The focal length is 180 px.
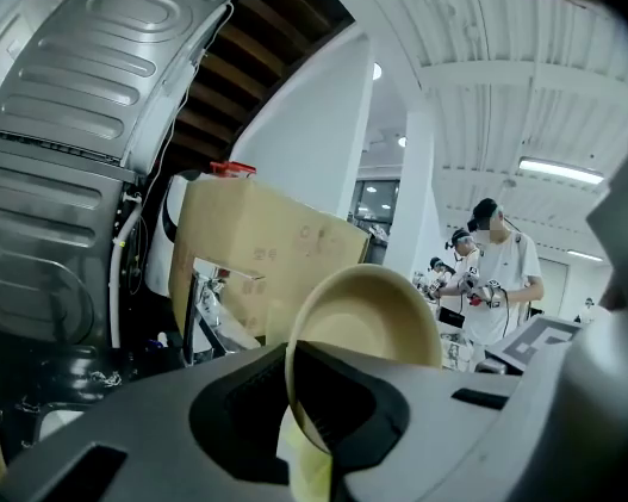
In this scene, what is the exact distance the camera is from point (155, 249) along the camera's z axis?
87.2cm

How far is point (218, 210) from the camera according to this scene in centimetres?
33.4

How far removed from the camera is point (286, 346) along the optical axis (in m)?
0.098

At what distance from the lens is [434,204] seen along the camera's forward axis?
143.71 inches

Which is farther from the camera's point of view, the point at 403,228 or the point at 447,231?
the point at 447,231

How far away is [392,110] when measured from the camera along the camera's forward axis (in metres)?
2.336

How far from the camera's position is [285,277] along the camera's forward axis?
0.413 metres

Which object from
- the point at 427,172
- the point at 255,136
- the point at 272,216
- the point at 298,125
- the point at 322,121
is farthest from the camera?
the point at 255,136

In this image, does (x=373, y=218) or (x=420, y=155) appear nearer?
(x=420, y=155)

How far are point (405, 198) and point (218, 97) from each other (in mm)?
1812

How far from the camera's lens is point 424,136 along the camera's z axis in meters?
1.354

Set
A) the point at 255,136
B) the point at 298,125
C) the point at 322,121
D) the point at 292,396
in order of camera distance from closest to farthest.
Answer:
the point at 292,396
the point at 322,121
the point at 298,125
the point at 255,136

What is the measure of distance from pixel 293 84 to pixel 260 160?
2.452ft

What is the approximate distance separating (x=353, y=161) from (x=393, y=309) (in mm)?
877

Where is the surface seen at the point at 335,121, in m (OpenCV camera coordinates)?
(0.138, -0.753, 0.913)

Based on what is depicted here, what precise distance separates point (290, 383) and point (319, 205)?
87.1 cm

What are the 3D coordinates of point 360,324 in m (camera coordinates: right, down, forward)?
(0.041, 0.063, 0.148)

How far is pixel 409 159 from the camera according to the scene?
1432mm

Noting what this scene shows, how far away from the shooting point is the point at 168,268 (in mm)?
884

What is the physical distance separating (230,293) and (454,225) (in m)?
5.598

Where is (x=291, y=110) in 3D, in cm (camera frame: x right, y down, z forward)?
(-15.6, -111.3, 119.5)

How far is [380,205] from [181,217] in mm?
4746

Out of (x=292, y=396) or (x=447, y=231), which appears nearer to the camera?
(x=292, y=396)
